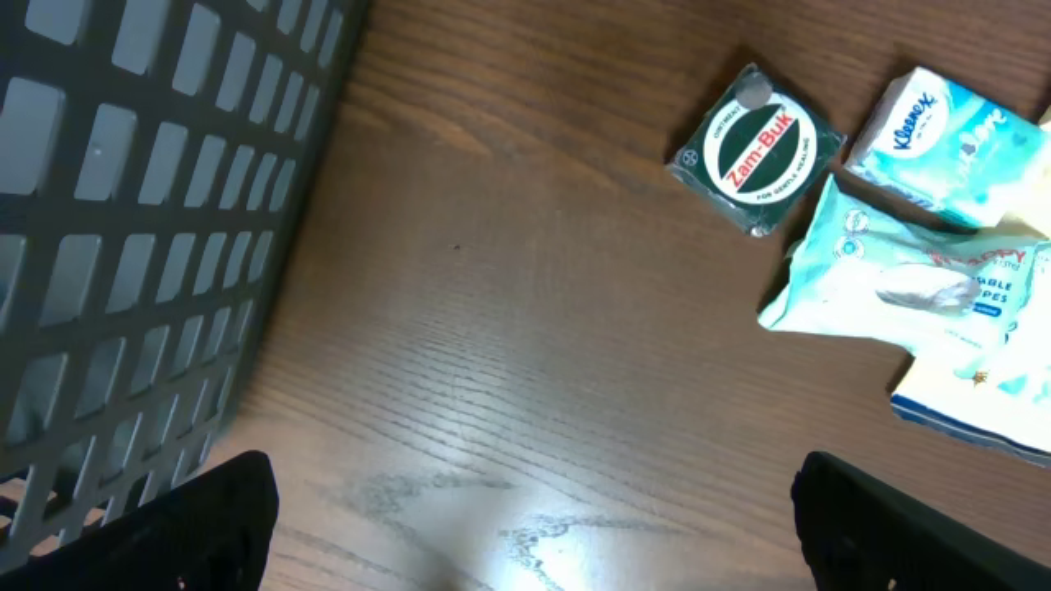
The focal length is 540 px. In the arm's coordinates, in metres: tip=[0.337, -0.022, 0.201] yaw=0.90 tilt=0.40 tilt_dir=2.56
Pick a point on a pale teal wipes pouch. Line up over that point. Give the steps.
Pale teal wipes pouch: at (899, 284)
Where the gripper would land: (540, 332)
Offset right in the picture: about 0.175 m
Offset up in the picture: about 0.032 m
Picture right, in the arm's axes = (cos(yaw), sin(yaw)) = (cos(0.90), sin(0.90)) = (0.622, 0.783)
Picture up, in the arm's axes = (-sin(yaw), cos(yaw)) = (-0.783, 0.622)
Move = offset right * picture right + offset up * picture up = 0.175 * (0.622, 0.783) + 0.032 * (-0.783, 0.622) = (0.084, 0.157) m
New position = tip + move = (0.337, -0.022) + (0.084, 0.157) = (0.421, 0.135) m
Distance to move = sqrt(0.084^2 + 0.157^2) = 0.178 m
Lined up before moving (within 0.02 m)? 0.178 >= 0.02, so no
